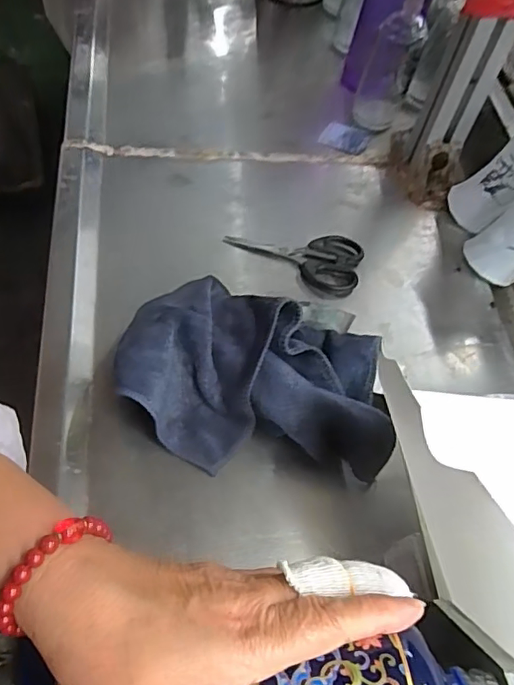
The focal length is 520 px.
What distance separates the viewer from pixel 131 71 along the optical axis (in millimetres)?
786

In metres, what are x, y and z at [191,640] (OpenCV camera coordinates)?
(-0.023, 0.108, 0.168)

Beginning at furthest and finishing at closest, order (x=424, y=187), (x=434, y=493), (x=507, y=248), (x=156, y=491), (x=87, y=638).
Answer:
(x=424, y=187)
(x=507, y=248)
(x=156, y=491)
(x=434, y=493)
(x=87, y=638)

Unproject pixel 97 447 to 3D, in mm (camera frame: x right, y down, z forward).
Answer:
(-125, 84, 390)

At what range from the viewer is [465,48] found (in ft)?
1.94

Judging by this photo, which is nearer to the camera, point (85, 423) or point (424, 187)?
point (85, 423)

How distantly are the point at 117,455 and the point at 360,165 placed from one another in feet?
1.50

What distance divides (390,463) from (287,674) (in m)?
0.23

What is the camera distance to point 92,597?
172mm

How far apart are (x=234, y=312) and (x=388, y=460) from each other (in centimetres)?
16.5

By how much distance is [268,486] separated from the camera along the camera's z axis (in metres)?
0.40

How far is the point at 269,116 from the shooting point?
0.72 metres

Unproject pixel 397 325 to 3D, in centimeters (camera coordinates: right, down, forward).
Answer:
(12.5, -0.6, 52.3)

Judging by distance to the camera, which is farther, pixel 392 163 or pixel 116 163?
pixel 392 163

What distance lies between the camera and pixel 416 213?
2.104ft

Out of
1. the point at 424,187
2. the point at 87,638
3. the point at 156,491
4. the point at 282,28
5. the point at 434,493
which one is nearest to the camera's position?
the point at 87,638

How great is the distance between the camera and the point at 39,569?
18.1 centimetres

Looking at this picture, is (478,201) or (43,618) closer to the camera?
(43,618)

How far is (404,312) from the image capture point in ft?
1.76

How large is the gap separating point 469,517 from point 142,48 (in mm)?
766

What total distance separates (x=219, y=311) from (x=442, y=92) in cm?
34.6

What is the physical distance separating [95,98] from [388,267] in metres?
0.41

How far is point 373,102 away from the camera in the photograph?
743 millimetres
